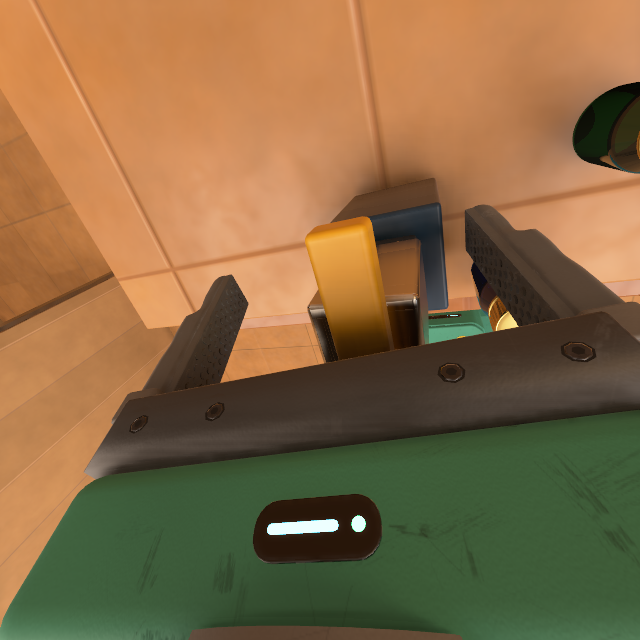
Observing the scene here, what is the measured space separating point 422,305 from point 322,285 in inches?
1.35

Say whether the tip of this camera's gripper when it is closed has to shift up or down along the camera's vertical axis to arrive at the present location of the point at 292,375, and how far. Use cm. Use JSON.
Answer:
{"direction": "down", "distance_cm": 4.1}

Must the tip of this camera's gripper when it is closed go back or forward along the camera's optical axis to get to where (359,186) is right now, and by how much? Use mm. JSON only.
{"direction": "forward", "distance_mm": 54}

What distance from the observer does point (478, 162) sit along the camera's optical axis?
179 millimetres

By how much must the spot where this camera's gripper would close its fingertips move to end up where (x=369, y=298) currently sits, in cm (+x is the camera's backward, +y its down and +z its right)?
(7.1, 2.3, 0.1)

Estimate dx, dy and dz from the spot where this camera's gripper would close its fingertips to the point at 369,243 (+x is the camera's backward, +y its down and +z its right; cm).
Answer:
(7.7, 1.0, 0.0)

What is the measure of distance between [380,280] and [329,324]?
0.019 m

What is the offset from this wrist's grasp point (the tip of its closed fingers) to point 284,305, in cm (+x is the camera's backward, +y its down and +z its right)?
(-12.2, 1.5, -4.3)

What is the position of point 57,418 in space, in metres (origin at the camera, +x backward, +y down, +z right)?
(-1.212, 0.387, -1.032)

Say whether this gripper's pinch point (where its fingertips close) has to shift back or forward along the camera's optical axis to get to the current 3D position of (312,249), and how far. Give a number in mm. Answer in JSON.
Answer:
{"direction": "back", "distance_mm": 74}

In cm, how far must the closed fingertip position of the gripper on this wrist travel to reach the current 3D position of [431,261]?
4.1

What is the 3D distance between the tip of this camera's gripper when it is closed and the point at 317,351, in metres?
1.396

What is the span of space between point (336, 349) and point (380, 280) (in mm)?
24

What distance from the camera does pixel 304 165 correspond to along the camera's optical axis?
20.6 cm

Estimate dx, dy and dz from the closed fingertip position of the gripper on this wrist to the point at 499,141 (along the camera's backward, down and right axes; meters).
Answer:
(-0.022, -0.071, 0.088)

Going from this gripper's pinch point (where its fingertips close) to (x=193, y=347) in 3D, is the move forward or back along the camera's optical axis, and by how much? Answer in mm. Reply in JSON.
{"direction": "back", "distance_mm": 34}

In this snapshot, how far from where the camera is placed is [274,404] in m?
0.065

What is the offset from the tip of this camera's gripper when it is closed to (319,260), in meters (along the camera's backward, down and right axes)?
(0.073, 0.013, -0.012)

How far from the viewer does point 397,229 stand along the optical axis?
5.45 inches

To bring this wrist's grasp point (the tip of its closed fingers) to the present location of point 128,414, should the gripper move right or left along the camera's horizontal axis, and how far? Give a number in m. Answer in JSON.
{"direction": "left", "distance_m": 0.059}
